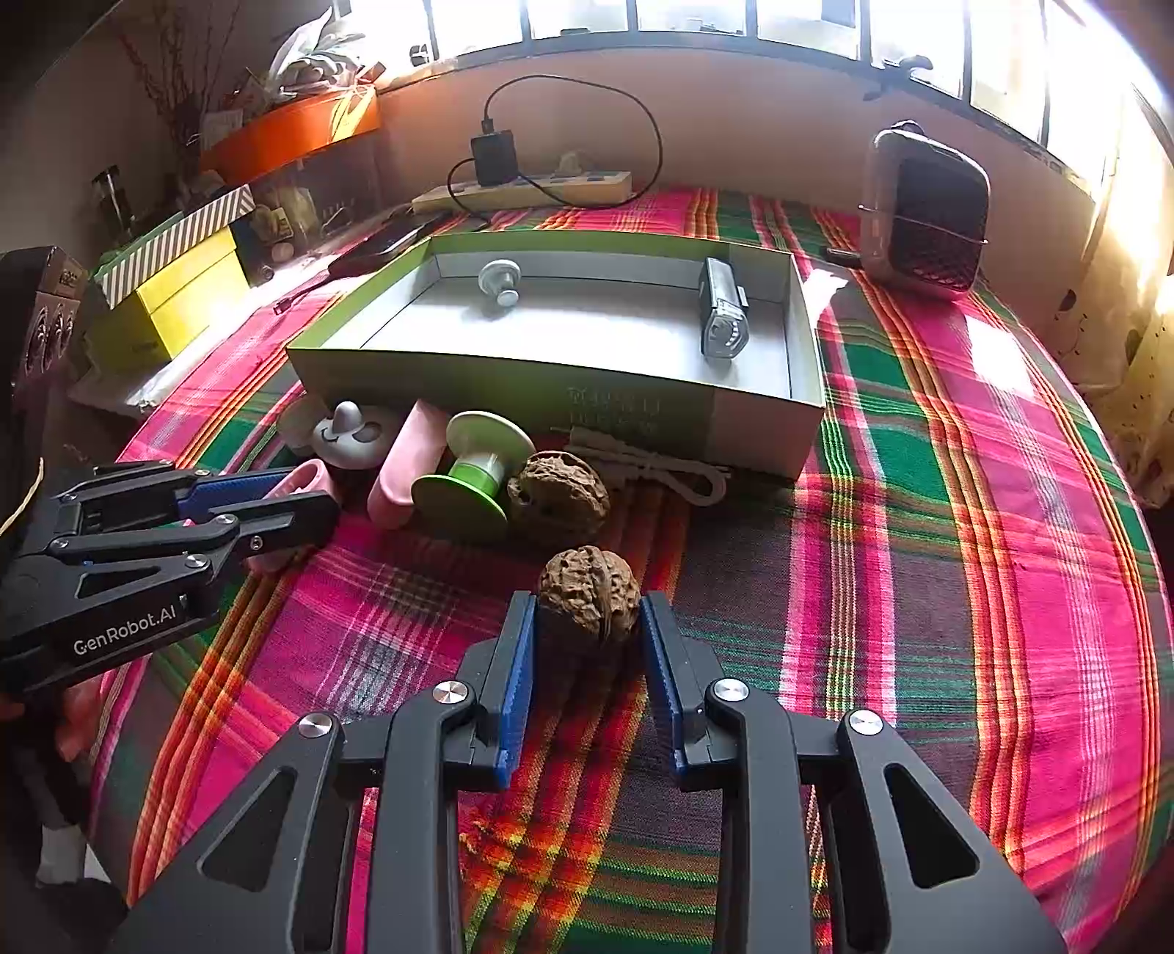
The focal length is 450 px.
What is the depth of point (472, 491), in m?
0.13
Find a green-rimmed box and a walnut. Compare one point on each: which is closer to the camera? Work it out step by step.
Green-rimmed box: at (596, 346), depth: about 21.8 cm
Walnut: at (560, 505), depth: about 13.2 cm
Depths: 13.2 < 21.8
Answer: walnut
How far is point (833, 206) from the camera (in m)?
0.41
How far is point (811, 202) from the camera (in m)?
0.42
